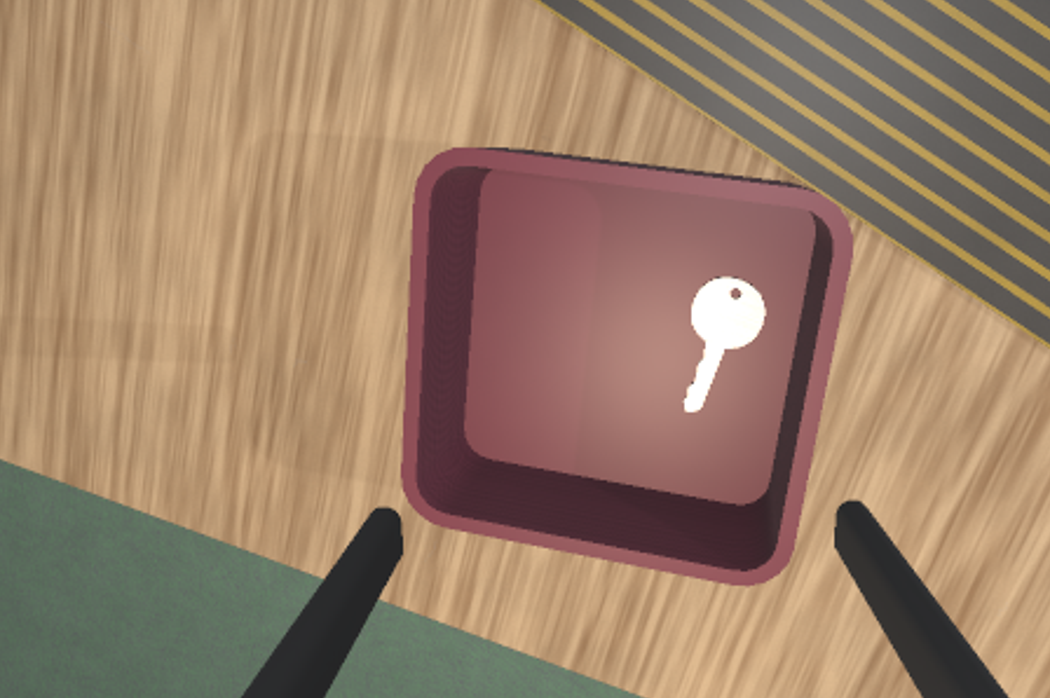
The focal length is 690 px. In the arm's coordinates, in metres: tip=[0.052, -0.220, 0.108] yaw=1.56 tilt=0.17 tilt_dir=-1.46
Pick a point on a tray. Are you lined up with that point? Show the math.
Tray: pixel (612, 354)
Going straight down, the gripper lands at: (669, 360)
Gap right in the image ≈ -0.021 m
Gap up in the image ≈ 0.001 m
Image right, in the arm's axes = (cos(yaw), sin(yaw)) = (cos(1.56), sin(1.56)) = (0.011, 1.000)
Image up, in the arm's axes = (-sin(yaw), cos(yaw)) = (-1.000, 0.011)
Move = gap right × image right + gap up × image up = -0.021 × (0.011, 1.000) + 0.001 × (-1.000, 0.011) = (-0.001, -0.021) m
Target = tip + move = (0.052, -0.220) + (-0.001, -0.021) = (0.051, -0.241) m
Length of the move = √((-0.001)² + (-0.021)²) = 0.021 m
Lined up (within 0.02 m)? 0.021 ≥ 0.02, so no
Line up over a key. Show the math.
Key: pixel (723, 329)
Going straight down, the gripper lands at: (669, 360)
Gap right in the image ≈ 0.019 m
Gap up in the image ≈ 0.013 m
Image right, in the arm's axes = (cos(yaw), sin(yaw)) = (cos(1.56), sin(1.56)) = (0.011, 1.000)
Image up, in the arm's axes = (-sin(yaw), cos(yaw)) = (-1.000, 0.011)
Move = gap right × image right + gap up × image up = 0.019 × (0.011, 1.000) + 0.013 × (-1.000, 0.011) = (-0.013, 0.019) m
Target = tip + move = (0.052, -0.220) + (-0.013, 0.019) = (0.039, -0.201) m
Length of the move = √((-0.013)² + 0.019²) = 0.023 m
Already lined up (within 0.02 m)? 0.023 ≥ 0.02, so no
